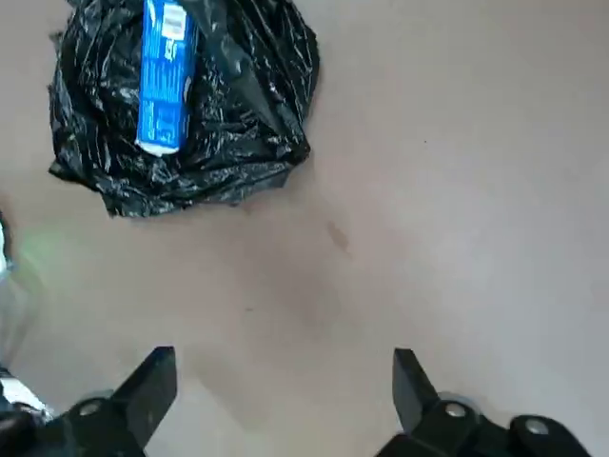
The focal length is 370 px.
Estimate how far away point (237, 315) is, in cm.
65.8
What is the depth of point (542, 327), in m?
0.628
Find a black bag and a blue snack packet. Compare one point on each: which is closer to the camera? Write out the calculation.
Black bag: at (226, 142), depth ≈ 53.3 cm
Blue snack packet: at (169, 30), depth ≈ 44.1 cm
Compare the depths: 44.1 < 53.3
Answer: blue snack packet
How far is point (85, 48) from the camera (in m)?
0.496
